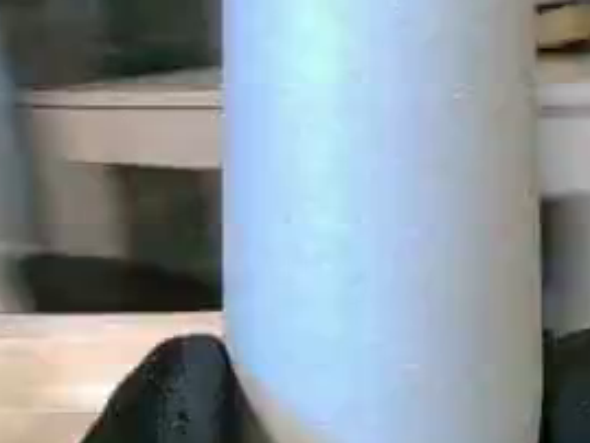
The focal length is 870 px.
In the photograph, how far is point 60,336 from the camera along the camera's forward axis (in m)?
0.645

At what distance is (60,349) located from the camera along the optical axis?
0.628 m

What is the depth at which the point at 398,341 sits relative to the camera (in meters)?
0.082

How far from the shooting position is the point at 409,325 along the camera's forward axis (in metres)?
0.083

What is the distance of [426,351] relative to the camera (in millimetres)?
82

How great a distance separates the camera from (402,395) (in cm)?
8.2

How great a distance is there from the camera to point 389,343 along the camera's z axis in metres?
0.082
